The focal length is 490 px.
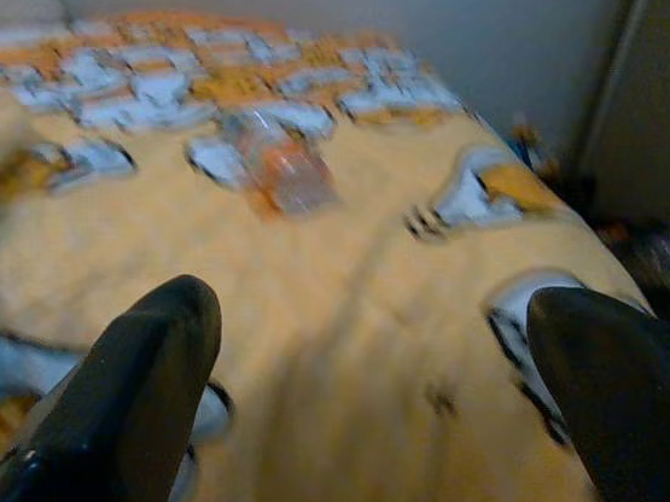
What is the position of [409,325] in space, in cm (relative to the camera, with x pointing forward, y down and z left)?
(30.6, 4.7, -4.7)

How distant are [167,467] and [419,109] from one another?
2.080 feet

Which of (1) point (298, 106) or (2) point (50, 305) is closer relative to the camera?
(2) point (50, 305)

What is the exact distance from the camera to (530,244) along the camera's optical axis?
361 millimetres

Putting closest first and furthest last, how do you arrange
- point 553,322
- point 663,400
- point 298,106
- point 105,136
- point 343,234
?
1. point 663,400
2. point 553,322
3. point 343,234
4. point 105,136
5. point 298,106

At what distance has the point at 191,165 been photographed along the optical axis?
1.482ft

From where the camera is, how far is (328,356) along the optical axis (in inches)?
11.75

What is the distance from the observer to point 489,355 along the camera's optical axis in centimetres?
30.1

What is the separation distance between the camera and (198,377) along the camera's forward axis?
0.092 m

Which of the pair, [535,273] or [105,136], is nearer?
[535,273]

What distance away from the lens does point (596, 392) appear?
3.15 inches

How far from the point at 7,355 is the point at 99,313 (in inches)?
2.17

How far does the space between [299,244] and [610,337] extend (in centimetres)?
28.8

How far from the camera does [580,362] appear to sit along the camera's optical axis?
8.5 centimetres

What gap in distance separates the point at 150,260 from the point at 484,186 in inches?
11.35

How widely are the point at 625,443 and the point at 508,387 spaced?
24.3 cm

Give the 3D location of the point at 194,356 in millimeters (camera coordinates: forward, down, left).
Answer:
(89, 19, 25)

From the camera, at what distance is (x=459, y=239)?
1.197 feet

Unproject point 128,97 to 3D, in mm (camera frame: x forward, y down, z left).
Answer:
(657, -206, 276)

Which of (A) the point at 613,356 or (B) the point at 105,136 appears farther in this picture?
(B) the point at 105,136

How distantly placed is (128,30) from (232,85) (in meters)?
0.503

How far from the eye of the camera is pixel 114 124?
0.550 meters

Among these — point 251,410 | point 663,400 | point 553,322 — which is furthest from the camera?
point 251,410
